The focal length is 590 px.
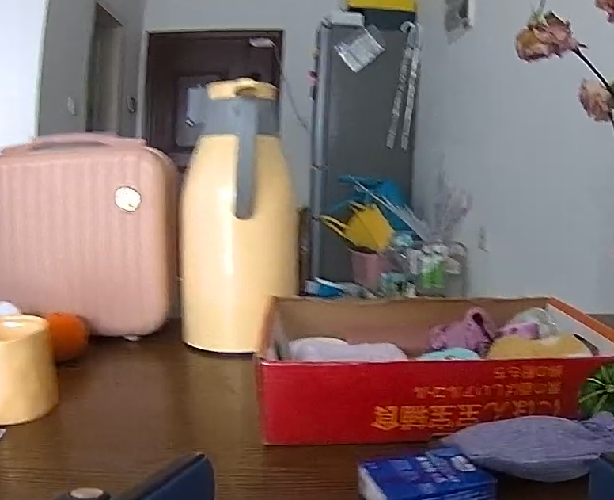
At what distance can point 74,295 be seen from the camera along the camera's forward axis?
2.283 ft

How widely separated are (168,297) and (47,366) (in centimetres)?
23.1

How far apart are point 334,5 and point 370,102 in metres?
1.942

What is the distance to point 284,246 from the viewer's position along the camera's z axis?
689 millimetres

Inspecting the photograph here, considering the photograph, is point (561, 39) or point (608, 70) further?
point (608, 70)

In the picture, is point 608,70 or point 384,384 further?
point 608,70

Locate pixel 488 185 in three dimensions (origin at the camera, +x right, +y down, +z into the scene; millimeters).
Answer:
(665, -245, 2115)

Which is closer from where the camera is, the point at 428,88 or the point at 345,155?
the point at 428,88

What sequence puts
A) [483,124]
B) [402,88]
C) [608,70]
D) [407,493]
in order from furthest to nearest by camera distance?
[402,88], [483,124], [608,70], [407,493]

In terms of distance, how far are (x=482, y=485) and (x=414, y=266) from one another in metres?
2.002

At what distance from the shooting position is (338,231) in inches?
124.86

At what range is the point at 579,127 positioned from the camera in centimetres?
141.3

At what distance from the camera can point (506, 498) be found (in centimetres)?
35.4

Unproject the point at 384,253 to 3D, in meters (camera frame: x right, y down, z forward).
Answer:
(0.353, 0.014, 2.705)

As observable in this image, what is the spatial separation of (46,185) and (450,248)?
6.445 feet

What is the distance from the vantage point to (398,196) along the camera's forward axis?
294.8cm

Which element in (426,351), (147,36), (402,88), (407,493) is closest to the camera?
(407,493)

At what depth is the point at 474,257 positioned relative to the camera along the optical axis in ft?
7.378

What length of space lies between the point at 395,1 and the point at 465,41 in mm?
1132

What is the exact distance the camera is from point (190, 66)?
4.872 m

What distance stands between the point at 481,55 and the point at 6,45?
89.87 inches

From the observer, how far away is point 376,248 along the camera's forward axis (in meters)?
2.876

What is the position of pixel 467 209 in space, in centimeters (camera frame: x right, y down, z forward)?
(65.1, -17.1, 236.4)
